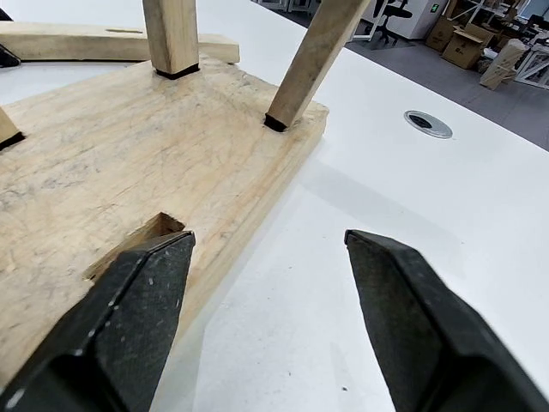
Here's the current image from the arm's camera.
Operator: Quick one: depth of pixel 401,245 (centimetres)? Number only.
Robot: 7.6
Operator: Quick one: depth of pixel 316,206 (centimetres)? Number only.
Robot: 18.3
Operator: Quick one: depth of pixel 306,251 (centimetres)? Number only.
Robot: 15.6
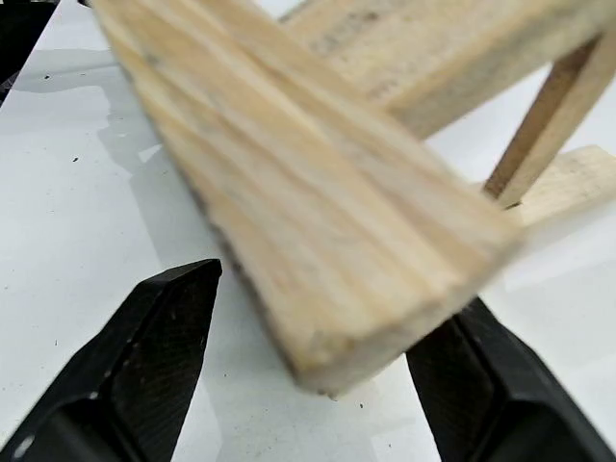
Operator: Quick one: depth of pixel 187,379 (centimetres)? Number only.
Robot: 7.6
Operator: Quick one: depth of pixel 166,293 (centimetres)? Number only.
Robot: 6.8
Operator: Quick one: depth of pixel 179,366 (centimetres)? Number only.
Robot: 7.2
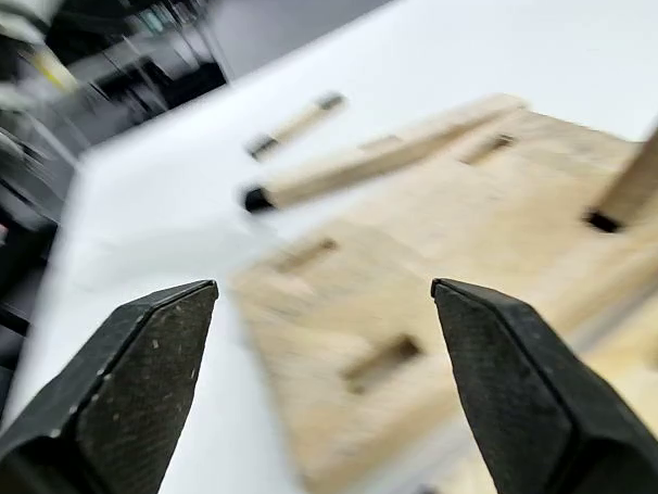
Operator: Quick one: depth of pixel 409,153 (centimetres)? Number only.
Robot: 28.9
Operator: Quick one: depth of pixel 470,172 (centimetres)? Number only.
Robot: 22.9
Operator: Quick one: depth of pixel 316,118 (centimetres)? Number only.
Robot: 44.1
